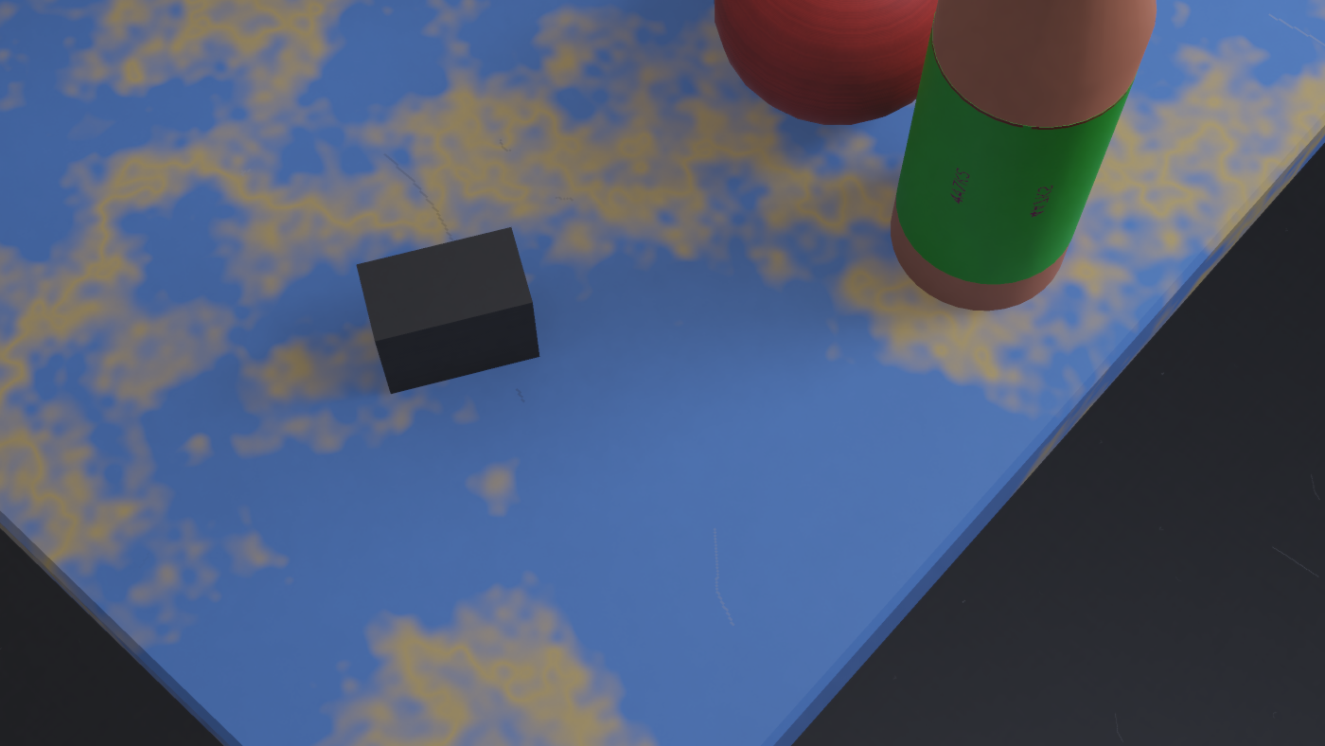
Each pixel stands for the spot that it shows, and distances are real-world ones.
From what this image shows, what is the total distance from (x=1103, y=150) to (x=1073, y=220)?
0.102 ft

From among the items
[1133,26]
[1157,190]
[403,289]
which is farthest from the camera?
[1157,190]

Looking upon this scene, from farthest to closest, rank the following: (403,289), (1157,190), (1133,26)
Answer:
(1157,190) > (403,289) > (1133,26)

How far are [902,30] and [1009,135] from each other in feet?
0.214

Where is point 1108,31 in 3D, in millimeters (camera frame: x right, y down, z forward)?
(94, -72, 409)

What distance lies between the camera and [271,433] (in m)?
0.497

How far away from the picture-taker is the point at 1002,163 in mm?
446

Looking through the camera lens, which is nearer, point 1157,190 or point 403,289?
point 403,289

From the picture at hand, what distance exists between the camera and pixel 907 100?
20.12 inches

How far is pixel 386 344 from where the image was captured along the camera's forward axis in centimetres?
47.6

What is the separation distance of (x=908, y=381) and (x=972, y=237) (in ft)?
0.147

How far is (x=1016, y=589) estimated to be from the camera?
146.1cm

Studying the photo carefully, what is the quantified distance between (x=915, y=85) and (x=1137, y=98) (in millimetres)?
75

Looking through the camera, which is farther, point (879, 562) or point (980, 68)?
point (879, 562)

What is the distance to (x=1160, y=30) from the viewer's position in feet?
1.802

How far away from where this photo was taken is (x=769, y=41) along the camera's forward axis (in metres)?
0.494

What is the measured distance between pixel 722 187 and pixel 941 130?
90 millimetres

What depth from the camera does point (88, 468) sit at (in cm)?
49.2

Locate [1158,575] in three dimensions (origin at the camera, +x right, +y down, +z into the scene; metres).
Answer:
(0.373, 0.152, 1.466)

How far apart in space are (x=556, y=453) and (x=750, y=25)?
0.120m

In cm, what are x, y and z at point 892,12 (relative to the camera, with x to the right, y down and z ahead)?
(5.7, -9.0, 48.7)

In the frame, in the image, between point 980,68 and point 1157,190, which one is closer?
point 980,68

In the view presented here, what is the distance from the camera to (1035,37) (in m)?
0.409
